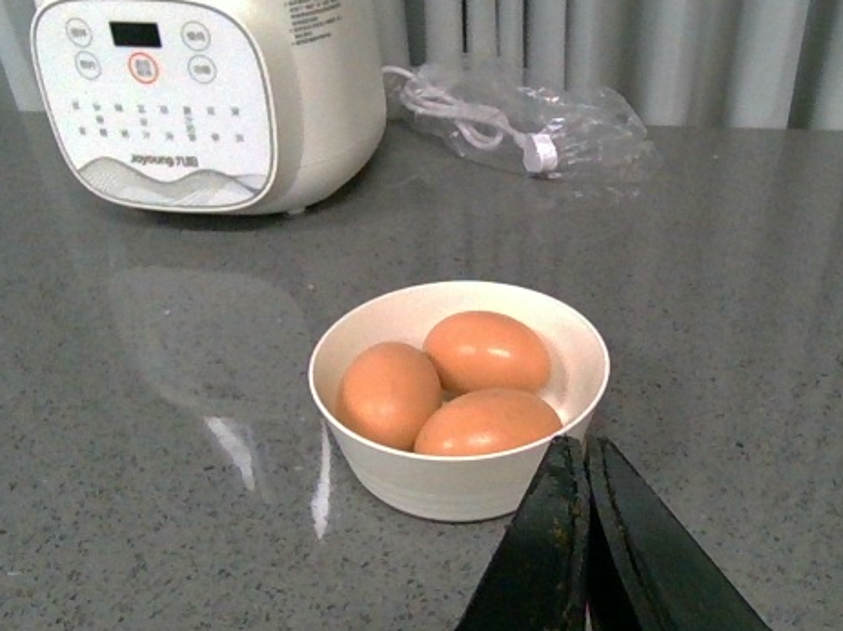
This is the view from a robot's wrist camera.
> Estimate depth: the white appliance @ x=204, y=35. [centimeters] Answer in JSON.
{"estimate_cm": 41.2}
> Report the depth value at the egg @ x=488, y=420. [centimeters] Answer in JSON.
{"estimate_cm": 26.1}
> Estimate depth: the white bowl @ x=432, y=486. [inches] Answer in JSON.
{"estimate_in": 9.9}
